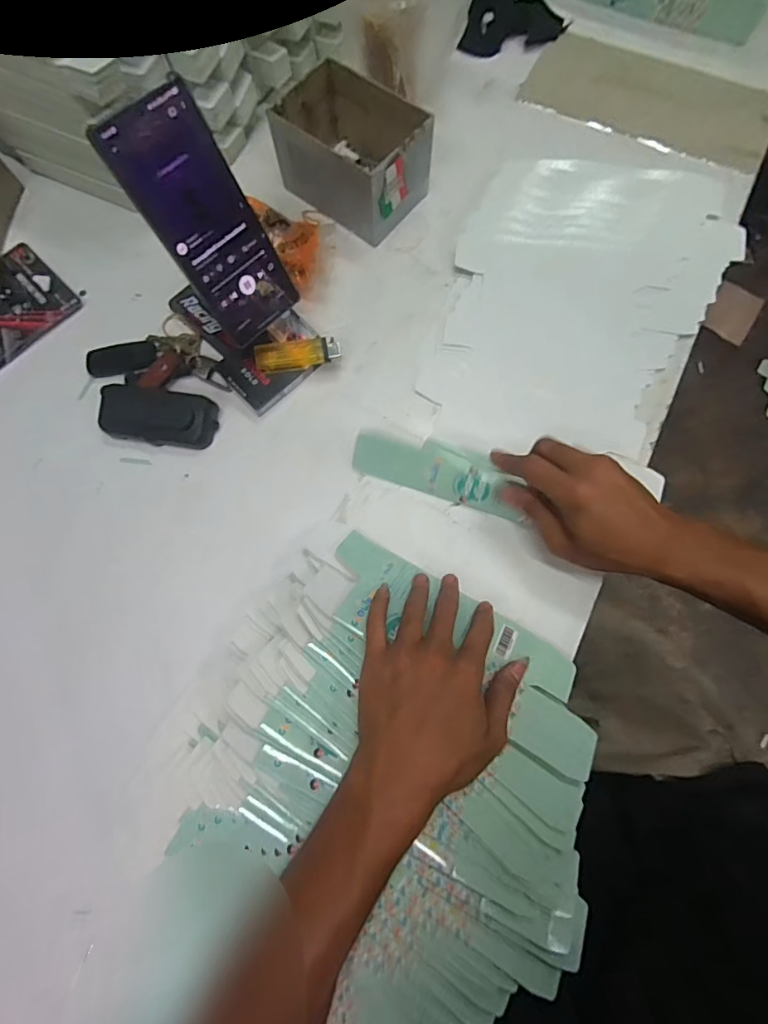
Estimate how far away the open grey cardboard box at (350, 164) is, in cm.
48.7
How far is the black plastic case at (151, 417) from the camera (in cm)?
44.0
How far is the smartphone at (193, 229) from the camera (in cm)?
35.9
